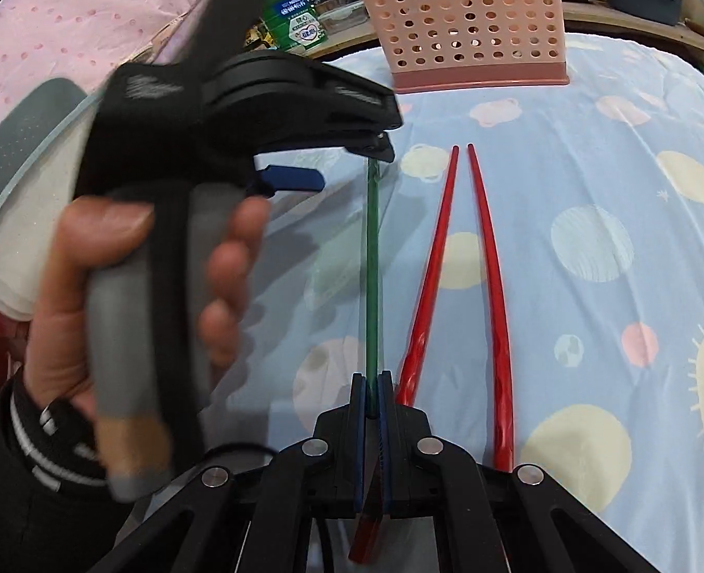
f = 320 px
Operator: Tell me how far it is between the green chopstick at (372, 267) and the spot at (585, 83).
Robot: 281 millimeters
Operator: What's the range from the camera to the green chopstick at (372, 267)?
Robot: 166 millimeters
Operator: Which is closer to where the photo was taken from, the spot at (420, 369) or the spot at (256, 328)?
Robot: the spot at (420, 369)
